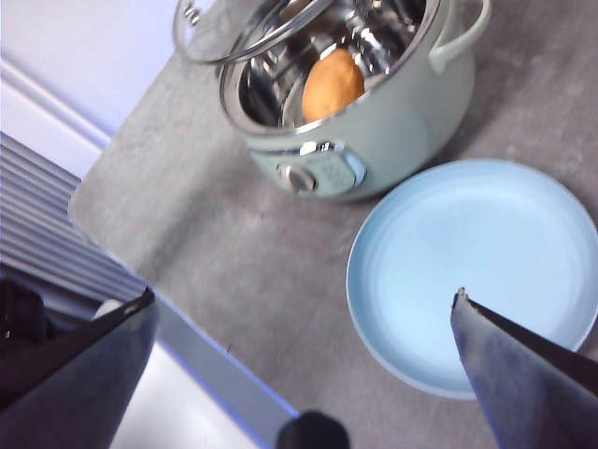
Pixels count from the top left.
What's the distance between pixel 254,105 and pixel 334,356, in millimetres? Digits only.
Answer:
278
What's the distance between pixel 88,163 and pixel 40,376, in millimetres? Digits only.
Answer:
1549
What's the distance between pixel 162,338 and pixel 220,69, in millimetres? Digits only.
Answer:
329
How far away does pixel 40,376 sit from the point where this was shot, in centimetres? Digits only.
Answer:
8
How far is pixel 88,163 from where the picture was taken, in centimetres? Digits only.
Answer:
145
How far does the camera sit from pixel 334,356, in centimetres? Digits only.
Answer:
39
